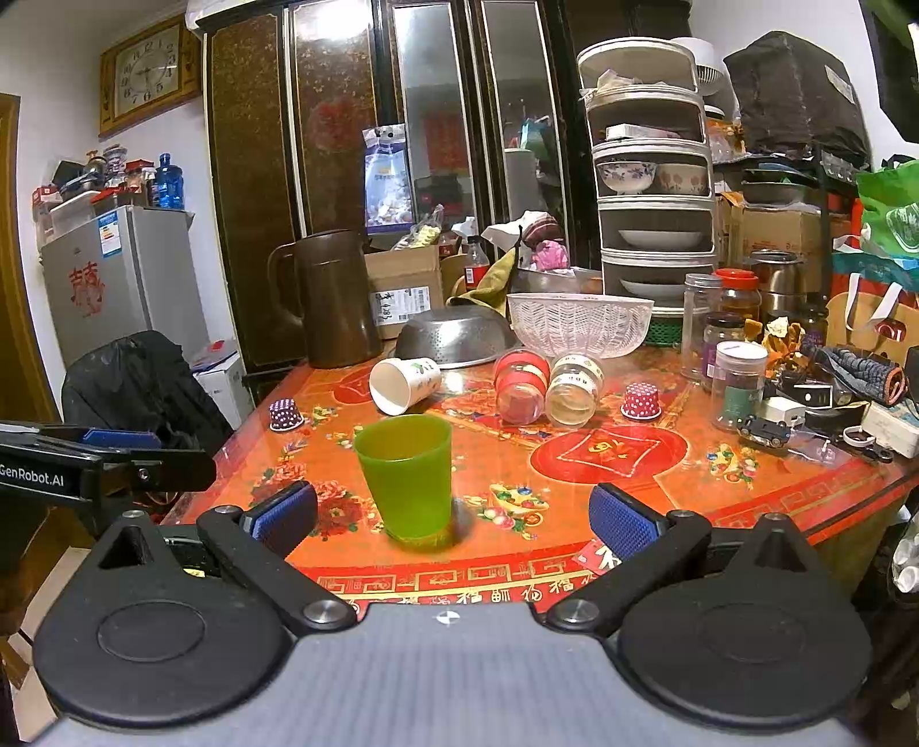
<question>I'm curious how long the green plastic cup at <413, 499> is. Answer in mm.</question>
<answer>Best guess, 98 mm.</answer>
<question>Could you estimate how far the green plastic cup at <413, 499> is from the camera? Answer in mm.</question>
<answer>It's roughly 294 mm from the lens.</answer>
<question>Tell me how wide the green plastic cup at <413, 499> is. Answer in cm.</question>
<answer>Roughly 6 cm.</answer>
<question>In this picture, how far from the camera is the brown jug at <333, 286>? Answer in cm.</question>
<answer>Looks like 75 cm.</answer>
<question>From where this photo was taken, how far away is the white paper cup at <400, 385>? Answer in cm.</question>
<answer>It's about 52 cm away.</answer>
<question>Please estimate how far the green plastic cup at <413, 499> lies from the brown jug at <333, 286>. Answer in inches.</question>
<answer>22 in or so.</answer>
